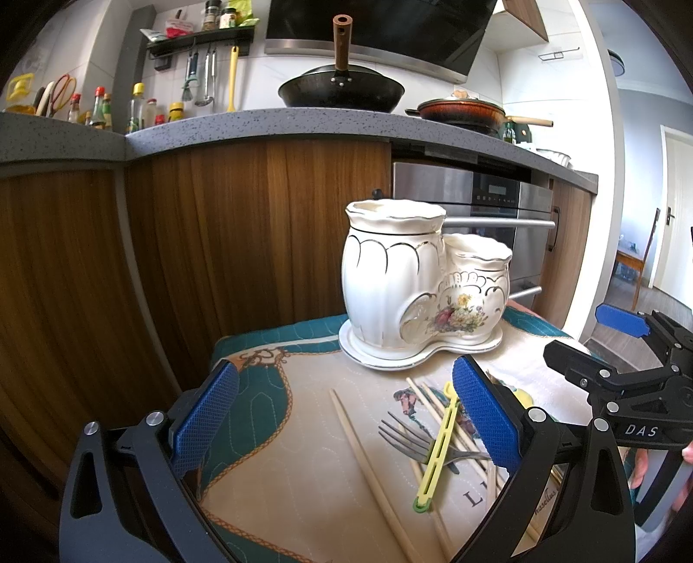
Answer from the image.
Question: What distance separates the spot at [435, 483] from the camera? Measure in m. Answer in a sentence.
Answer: The camera's distance to the spot at [435, 483] comes out to 0.126 metres.

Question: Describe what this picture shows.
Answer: A gripper with blue pads is held over a cloth-covered surface with chopsticks, a fork and a white ceramic utensil holder, in a kitchen with wooden cabinets and pans on the counter.

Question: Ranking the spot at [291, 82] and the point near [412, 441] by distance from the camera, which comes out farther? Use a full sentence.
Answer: When the spot at [291, 82] and the point near [412, 441] are compared by camera distance, the farther is the spot at [291, 82].

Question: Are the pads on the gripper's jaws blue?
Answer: Yes, they are blue.

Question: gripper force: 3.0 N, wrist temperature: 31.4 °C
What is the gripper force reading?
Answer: 3.0 N

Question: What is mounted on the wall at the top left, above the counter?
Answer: It is a dark rack with jars on top and utensils hanging below it.

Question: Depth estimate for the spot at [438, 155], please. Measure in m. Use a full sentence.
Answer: The spot at [438, 155] lies at roughly 0.579 metres from the camera.

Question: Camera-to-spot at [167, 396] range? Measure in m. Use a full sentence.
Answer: Relative to the camera, the spot at [167, 396] sits at a depth of 0.406 metres.

